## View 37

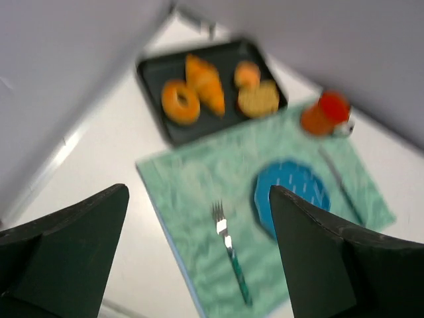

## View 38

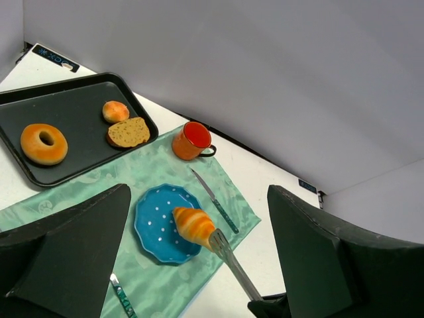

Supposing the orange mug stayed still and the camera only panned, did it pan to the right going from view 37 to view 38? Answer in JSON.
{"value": "yes"}
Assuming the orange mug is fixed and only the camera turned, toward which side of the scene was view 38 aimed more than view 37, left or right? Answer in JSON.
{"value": "right"}
